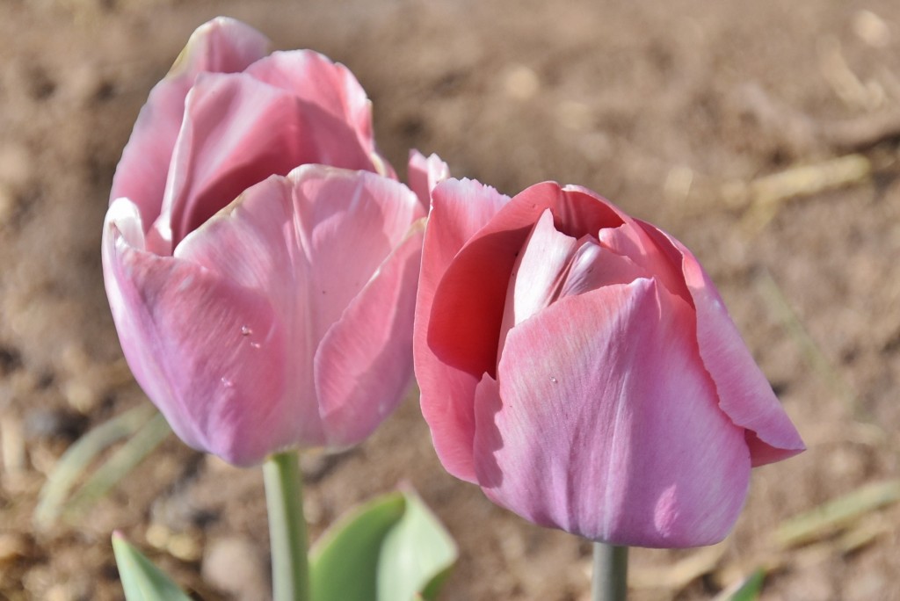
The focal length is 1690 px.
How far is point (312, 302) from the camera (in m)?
0.255
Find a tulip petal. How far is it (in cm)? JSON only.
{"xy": [429, 371], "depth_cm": 23.5}
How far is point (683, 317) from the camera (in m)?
0.225
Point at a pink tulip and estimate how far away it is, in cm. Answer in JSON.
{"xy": [261, 252], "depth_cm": 25.1}
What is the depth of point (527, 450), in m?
0.234
